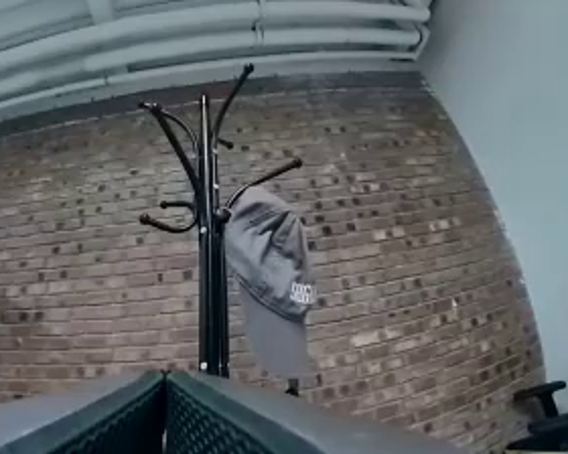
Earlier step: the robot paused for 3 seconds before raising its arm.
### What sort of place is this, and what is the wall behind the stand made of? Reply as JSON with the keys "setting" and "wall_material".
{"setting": "indoors", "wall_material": "brick"}

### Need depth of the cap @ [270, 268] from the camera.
About 44 centimetres.

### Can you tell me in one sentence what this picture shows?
A grey cap hangs from a black coat stand in front of a brick wall, with white pipes overhead and dark green textured gripper parts at the bottom edge.

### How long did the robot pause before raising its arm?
3 seconds

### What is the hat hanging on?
A black coat stand

